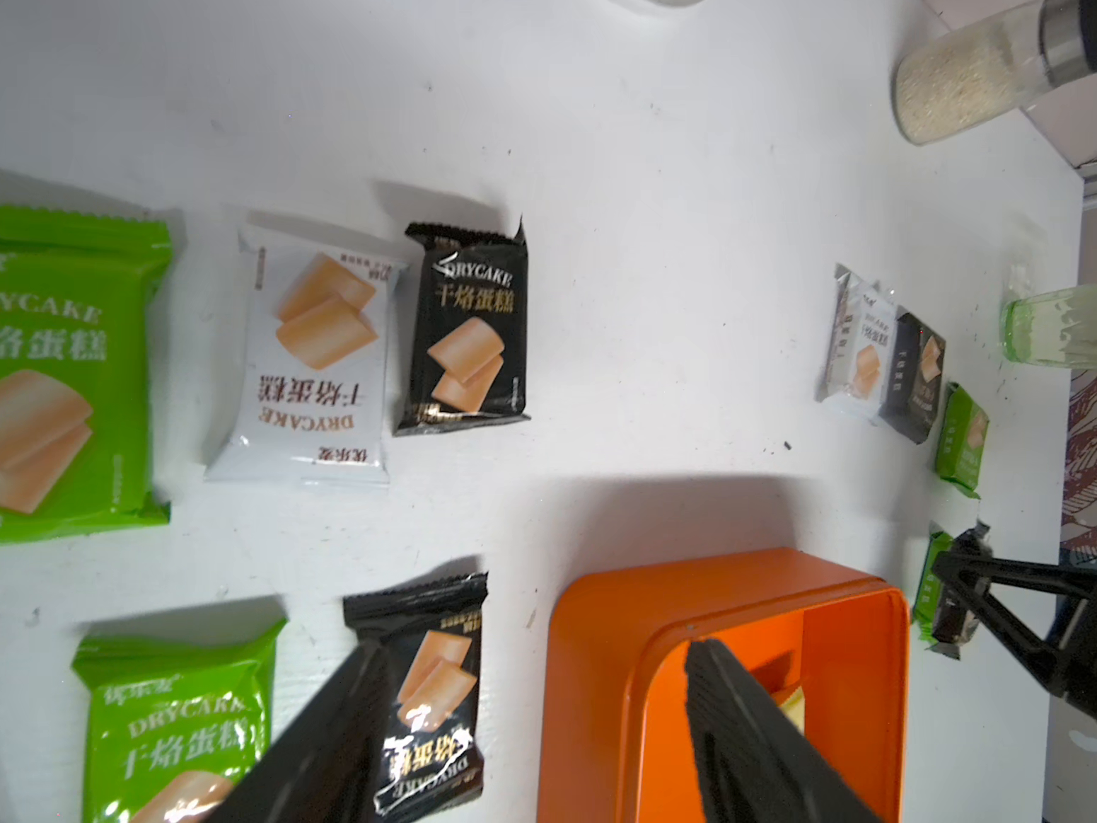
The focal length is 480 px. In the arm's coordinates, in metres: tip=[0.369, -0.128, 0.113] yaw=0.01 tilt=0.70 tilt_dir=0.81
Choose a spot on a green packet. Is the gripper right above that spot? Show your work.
Green packet: pixel (23, 420)
Spot straight below the gripper: (409, 535)
Offset right in the image ≈ -0.100 m
Offset up in the image ≈ 0.044 m
Image right, in the arm's axes = (cos(yaw), sin(yaw)) = (cos(0.01), sin(0.01)) = (1.000, 0.010)
Image up, in the arm's axes = (-sin(yaw), cos(yaw)) = (-0.010, 1.000)
Move = offset right × image right + offset up × image up = -0.100 × (1.000, 0.010) + 0.044 × (-0.010, 1.000) = (-0.100, 0.043) m
Target = tip + move = (0.369, -0.128) + (-0.100, 0.043) = (0.269, -0.085) m
Distance to move = √((-0.100)² + 0.043²) = 0.109 m
Lined up (within 0.02 m)? 0.109 ≥ 0.02, so no
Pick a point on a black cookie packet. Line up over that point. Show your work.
Black cookie packet: pixel (910, 405)
Spot straight below the gripper: (409, 535)
Offset right in the image ≈ 0.347 m
Offset up in the image ≈ 0.043 m
Image right, in the arm's axes = (cos(yaw), sin(yaw)) = (cos(0.01), sin(0.01)) = (1.000, 0.010)
Image up, in the arm's axes = (-sin(yaw), cos(yaw)) = (-0.010, 1.000)
Move = offset right × image right + offset up × image up = 0.347 × (1.000, 0.010) + 0.043 × (-0.010, 1.000) = (0.347, 0.046) m
Target = tip + move = (0.369, -0.128) + (0.347, 0.046) = (0.716, -0.082) m
Distance to move = √(0.347² + 0.046²) = 0.350 m
Lined up already (within 0.02 m)? 0.350 ≥ 0.02, so no
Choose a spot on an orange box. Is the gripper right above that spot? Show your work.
Orange box: pixel (815, 638)
Spot straight below the gripper: (409, 535)
Offset right in the image ≈ 0.242 m
Offset up in the image ≈ -0.089 m
Image right, in the arm's axes = (cos(yaw), sin(yaw)) = (cos(0.01), sin(0.01)) = (1.000, 0.010)
Image up, in the arm's axes = (-sin(yaw), cos(yaw)) = (-0.010, 1.000)
Move = offset right × image right + offset up × image up = 0.242 × (1.000, 0.010) + (-0.089) × (-0.010, 1.000) = (0.243, -0.087) m
Target = tip + move = (0.369, -0.128) + (0.243, -0.087) = (0.612, -0.215) m
Distance to move = √(0.243² + (-0.087)²) = 0.258 m
Lined up (within 0.02 m)? 0.258 ≥ 0.02, so no
